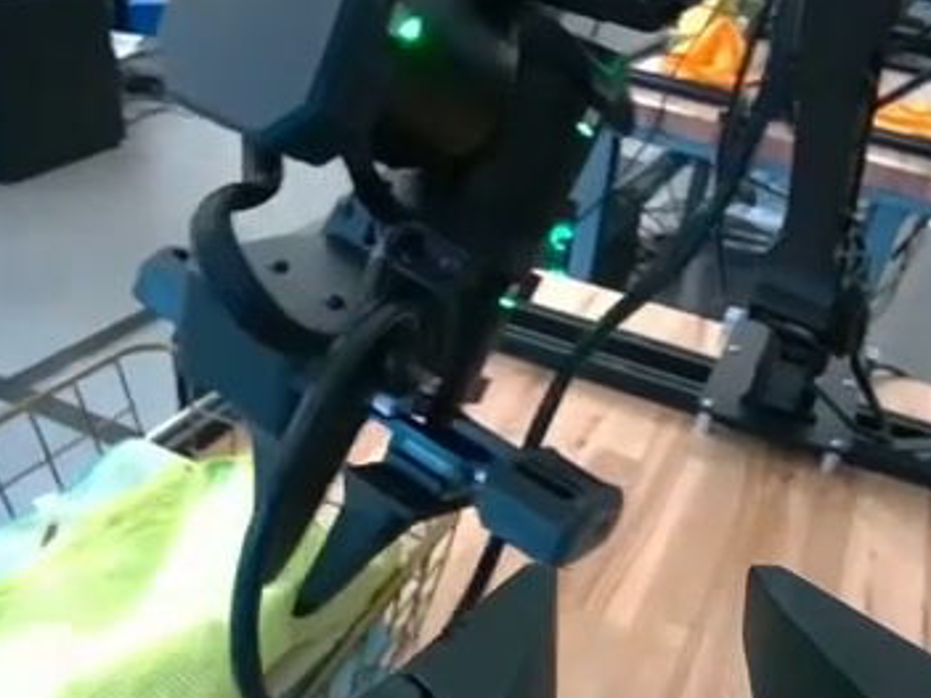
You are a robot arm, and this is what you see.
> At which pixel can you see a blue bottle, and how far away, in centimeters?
not found
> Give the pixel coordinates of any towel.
column 107, row 611
